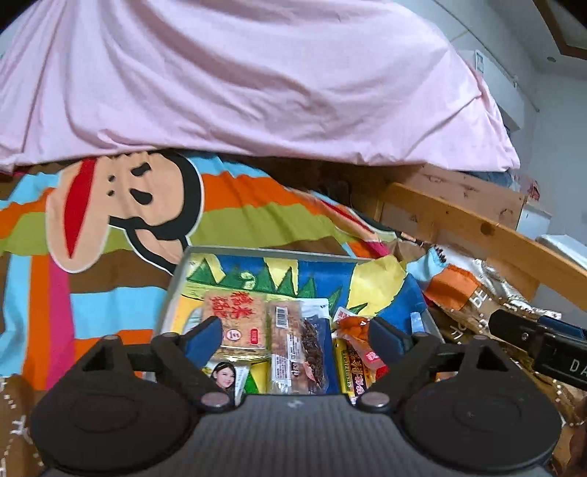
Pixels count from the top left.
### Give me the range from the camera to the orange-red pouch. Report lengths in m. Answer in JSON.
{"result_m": 0.319}

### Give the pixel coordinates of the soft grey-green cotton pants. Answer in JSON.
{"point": null}

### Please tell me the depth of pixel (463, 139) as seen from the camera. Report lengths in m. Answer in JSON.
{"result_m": 0.567}

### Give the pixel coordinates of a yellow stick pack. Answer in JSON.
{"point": [344, 370]}

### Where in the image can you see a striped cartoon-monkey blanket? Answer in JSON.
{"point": [121, 206]}

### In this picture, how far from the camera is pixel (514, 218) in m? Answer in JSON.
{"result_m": 0.391}

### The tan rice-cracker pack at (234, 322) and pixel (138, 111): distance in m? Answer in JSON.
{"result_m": 0.501}

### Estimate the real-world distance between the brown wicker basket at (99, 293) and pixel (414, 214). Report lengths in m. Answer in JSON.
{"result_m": null}

